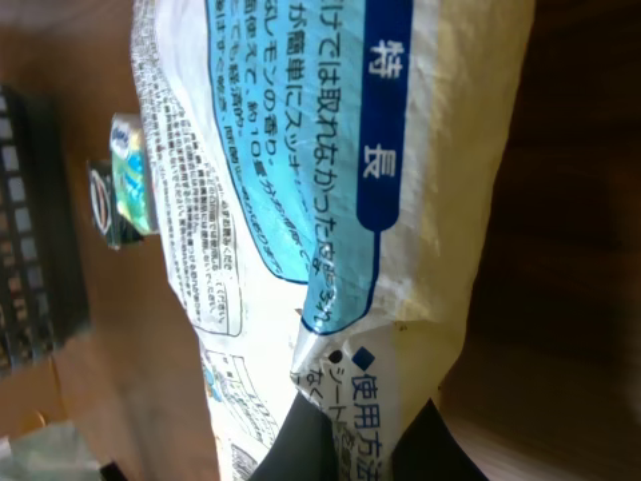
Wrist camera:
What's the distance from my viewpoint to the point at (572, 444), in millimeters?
130 mm
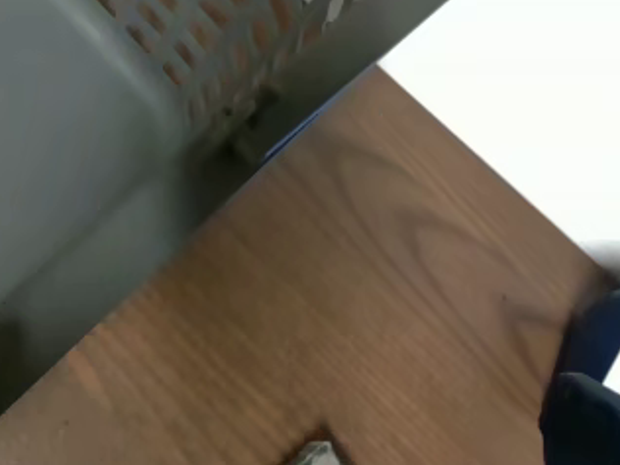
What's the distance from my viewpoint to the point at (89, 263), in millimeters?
129 mm
